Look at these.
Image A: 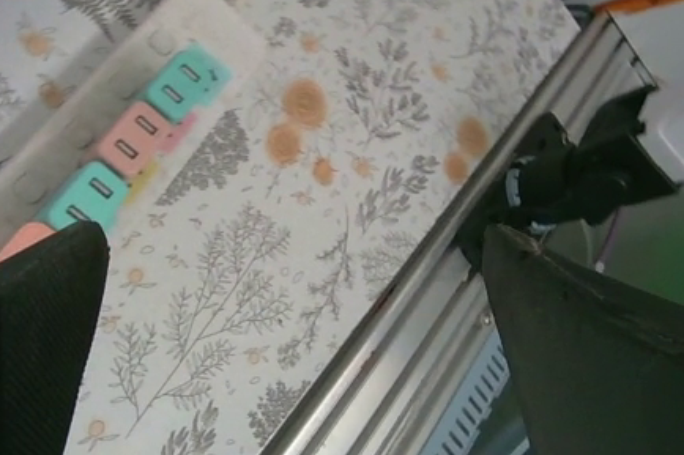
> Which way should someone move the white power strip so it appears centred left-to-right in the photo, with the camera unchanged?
Right
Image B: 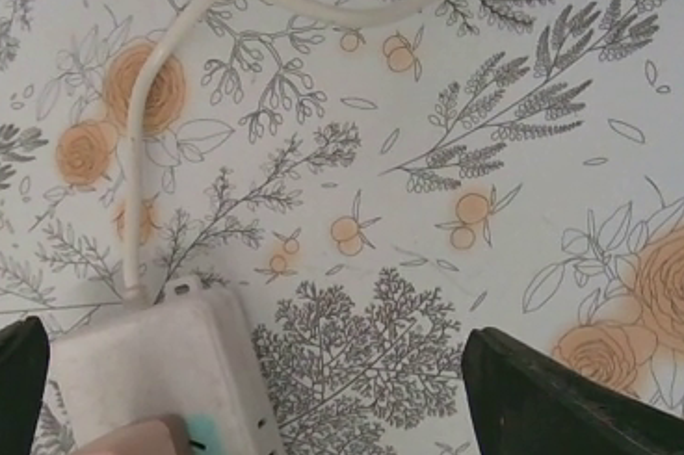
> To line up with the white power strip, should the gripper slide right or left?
Left
